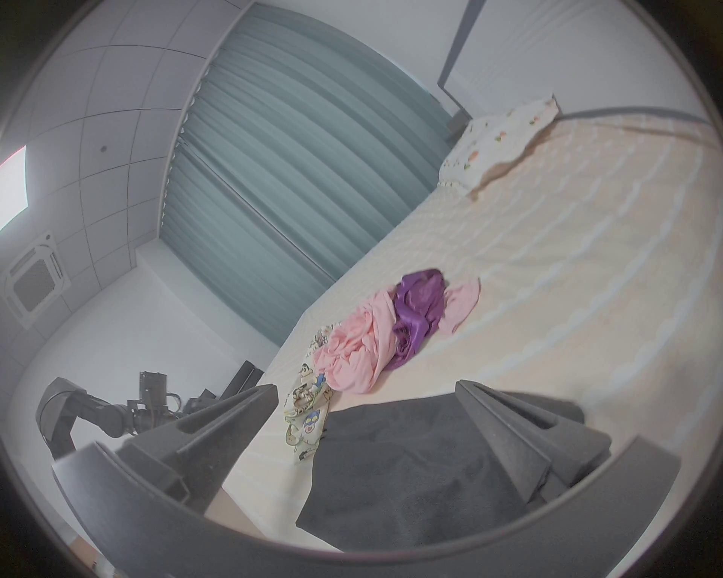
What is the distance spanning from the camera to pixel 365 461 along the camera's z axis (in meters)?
0.189

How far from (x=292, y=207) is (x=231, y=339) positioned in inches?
78.71

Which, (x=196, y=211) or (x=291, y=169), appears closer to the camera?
(x=291, y=169)

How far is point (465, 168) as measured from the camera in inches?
21.11

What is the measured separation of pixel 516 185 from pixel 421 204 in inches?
29.27

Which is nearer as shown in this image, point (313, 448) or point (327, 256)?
point (313, 448)

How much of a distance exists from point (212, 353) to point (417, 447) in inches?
120.27

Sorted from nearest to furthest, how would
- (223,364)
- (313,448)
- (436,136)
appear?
(313,448) < (436,136) < (223,364)

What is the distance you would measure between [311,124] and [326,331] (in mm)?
1587

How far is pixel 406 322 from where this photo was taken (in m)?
0.319

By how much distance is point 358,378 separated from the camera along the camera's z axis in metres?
0.313

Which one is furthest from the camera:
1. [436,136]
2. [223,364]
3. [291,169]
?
[223,364]

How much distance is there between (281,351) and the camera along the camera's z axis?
1296 millimetres

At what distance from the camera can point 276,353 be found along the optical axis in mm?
2726

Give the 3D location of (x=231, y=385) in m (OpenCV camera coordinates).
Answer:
(-1.677, 1.235, 2.088)

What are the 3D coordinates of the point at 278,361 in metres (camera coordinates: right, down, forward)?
(-0.542, 0.464, 1.178)

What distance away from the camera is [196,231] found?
196.0cm

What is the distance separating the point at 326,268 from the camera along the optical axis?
1.923m

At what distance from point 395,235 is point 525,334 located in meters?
0.957

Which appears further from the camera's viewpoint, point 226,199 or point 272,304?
point 272,304

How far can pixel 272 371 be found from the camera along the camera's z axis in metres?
1.082

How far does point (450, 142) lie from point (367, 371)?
5.360ft

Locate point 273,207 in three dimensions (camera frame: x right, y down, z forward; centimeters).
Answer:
(-82.6, -77.6, 166.2)
